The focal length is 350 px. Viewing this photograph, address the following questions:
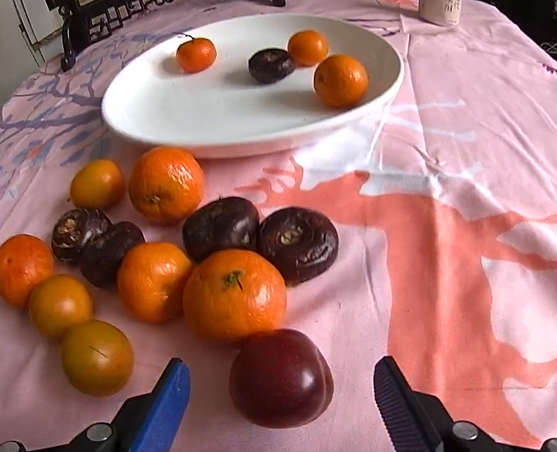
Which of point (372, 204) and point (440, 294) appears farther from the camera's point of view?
point (372, 204)

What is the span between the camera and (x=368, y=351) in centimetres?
14.3

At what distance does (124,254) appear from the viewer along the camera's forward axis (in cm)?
16.7

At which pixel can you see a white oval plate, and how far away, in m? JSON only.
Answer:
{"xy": [176, 116], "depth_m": 0.272}

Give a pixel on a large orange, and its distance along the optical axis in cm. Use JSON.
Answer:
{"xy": [21, 268], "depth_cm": 15.8}

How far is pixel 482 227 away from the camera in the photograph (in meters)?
0.175

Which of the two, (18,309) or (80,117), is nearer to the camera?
(18,309)

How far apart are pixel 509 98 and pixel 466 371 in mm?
273

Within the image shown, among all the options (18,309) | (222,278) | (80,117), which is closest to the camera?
(222,278)

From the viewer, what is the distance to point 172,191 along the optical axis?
7.22 inches

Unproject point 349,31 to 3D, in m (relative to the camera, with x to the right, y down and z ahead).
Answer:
(0.070, -0.203, 0.310)

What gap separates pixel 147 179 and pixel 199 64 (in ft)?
0.620

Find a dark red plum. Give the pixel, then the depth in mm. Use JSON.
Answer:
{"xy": [281, 379], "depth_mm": 108}

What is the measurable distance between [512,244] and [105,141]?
0.320 metres

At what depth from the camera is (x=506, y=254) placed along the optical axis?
0.163 m

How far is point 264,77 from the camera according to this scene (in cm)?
28.1

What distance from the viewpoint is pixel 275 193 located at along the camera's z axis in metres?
0.209

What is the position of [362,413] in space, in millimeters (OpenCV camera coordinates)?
(35, 77, 125)

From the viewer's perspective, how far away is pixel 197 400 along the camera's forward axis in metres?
0.136

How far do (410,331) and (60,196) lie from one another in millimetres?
268
